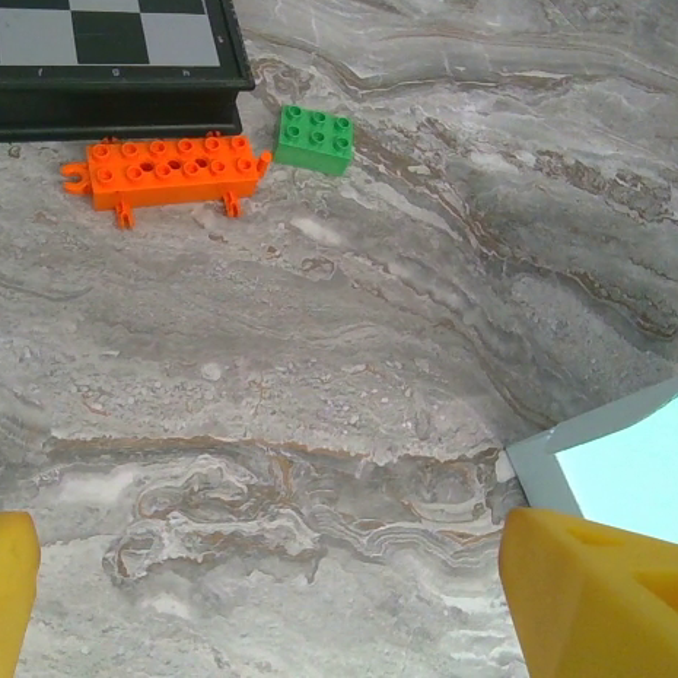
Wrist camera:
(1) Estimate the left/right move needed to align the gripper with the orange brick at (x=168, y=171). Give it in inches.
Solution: Seen from the wrist camera, the orange brick at (x=168, y=171) is offset from the fingertips by 2.2 in left.
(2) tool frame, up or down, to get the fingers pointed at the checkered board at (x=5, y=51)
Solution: For pointing at the checkered board at (x=5, y=51), the required vertical shift in the gripper's own frame is up.
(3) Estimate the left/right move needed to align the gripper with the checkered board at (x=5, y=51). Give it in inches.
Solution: Seen from the wrist camera, the checkered board is offset from the fingertips by 5.6 in left.
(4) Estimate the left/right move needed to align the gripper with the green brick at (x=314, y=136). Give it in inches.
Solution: Seen from the wrist camera, the green brick at (x=314, y=136) is offset from the fingertips by 1.2 in right.
